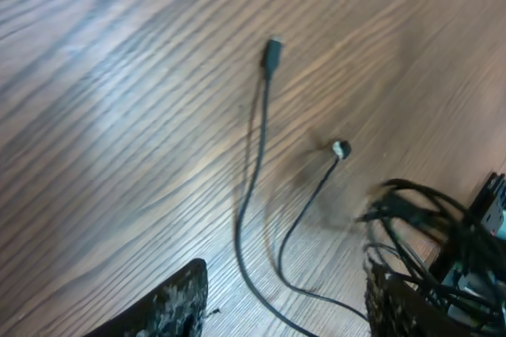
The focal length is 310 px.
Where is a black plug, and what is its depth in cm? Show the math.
Position in the image: (271, 47)
Edge pixels: (265, 78), (275, 39)
Span in the image = √((275 - 265)² + (78 - 39)²) = 40 px
Physical span ≈ 3.3 cm
Distance from the camera = focal length × physical span / span in the image = 310 × 3.3 / 40 = 25.6 cm
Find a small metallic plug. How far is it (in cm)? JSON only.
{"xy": [339, 148], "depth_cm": 31.7}
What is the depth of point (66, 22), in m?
0.177
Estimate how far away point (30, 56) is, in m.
0.171
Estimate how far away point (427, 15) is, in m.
0.367
